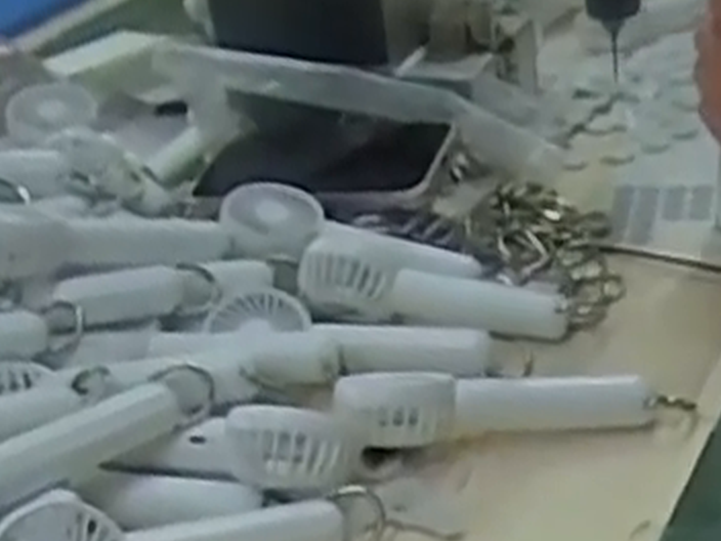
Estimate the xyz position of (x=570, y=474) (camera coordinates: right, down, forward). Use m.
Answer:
(0.096, 0.093, 0.580)

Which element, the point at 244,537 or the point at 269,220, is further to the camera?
the point at 269,220

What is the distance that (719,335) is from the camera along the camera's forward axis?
66.0cm

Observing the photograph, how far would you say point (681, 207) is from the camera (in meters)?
0.785

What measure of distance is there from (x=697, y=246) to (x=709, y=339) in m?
0.083

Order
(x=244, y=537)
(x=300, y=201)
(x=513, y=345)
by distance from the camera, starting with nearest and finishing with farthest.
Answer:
1. (x=244, y=537)
2. (x=513, y=345)
3. (x=300, y=201)

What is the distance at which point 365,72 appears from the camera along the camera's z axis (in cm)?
80.8

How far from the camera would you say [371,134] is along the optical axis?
0.819 meters

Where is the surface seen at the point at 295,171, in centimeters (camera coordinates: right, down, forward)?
(-4.4, -6.8, 88.4)

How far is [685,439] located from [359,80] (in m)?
0.334

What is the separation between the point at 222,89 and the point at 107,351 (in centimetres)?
27.2

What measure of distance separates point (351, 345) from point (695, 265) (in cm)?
20.5

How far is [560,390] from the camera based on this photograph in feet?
1.936

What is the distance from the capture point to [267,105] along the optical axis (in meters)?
0.837

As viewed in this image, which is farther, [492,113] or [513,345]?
[492,113]

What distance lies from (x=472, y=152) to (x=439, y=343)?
0.163 m

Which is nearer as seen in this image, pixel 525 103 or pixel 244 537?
pixel 244 537

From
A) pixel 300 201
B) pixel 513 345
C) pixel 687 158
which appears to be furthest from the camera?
pixel 687 158

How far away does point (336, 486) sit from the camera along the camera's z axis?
0.555m

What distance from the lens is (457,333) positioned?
661mm

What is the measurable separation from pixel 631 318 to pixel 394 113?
21.0cm

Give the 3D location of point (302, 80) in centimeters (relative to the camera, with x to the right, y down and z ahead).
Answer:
(-3.7, -12.0, 82.2)

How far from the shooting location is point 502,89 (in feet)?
2.591
